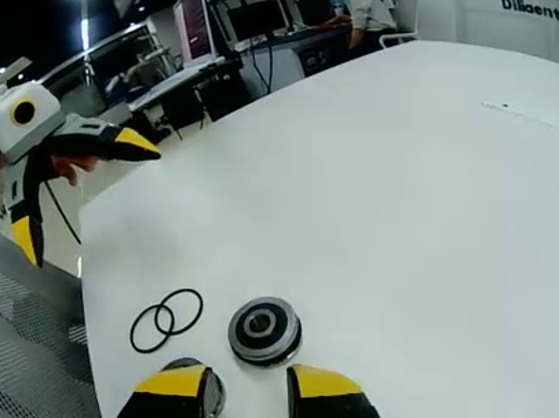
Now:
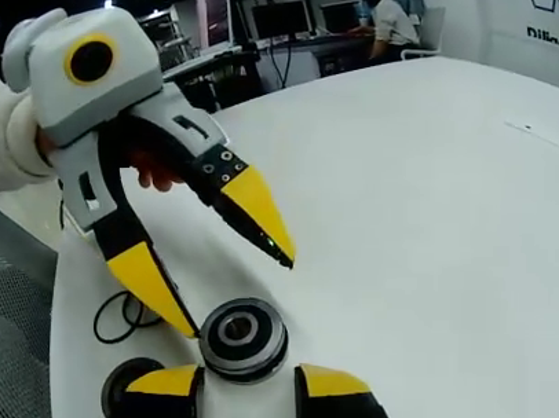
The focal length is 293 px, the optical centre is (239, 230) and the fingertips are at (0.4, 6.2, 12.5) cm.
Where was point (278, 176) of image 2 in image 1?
[273, 182]
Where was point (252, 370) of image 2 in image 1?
[274, 355]
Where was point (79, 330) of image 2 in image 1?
[117, 345]
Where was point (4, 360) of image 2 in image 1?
[49, 383]
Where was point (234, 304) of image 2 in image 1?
[255, 303]
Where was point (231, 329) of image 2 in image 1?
[254, 324]
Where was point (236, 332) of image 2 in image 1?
[258, 326]
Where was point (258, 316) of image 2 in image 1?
[275, 312]
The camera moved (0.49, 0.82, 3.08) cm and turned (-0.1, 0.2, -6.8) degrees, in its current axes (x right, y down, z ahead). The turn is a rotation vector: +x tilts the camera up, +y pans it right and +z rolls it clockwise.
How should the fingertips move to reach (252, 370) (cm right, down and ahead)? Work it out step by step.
Match in image 1: (274, 355)
Lens distortion: noticeable, but triangulation still works here
Corrected for the turn = (274, 355) rotated by (0.1, -0.2, 6.8) degrees = (258, 358)
Shift in y = 358 − 370 = -12 px
Pixels from centre = 358 − 230 = 128 px
Depth = (focal length × move down − pixels from centre × move ahead) ÷ shift = (293 × 0.82 − 128 × 3.08) ÷ (-12) = (240.26 − 394.24) ÷ (-12) = -153.98 ÷ (-12) = 12.8 cm
Right of the camera ≈ 0.6 cm
Down from the camera ≈ 6.7 cm
Offset = (right, down, depth) − fingertips = (0.6, 6.7, 12.8) − (0.4, 6.2, 12.5) = (0.2, 0.5, 0.3) cm
Between the fingers? yes
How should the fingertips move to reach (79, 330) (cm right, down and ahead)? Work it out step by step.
Match in image 1: (117, 345)
Lens distortion: too large to triangulate
Depth ≈ 18.3 cm
Right of the camera ≈ -11.8 cm
Down from the camera ≈ 7.4 cm
Offset = (right, down, depth) − fingertips = (-11.8, 7.4, 18.3) − (0.4, 6.2, 12.5) = (-12.2, 1.2, 5.8) cm
Between the fingers? no
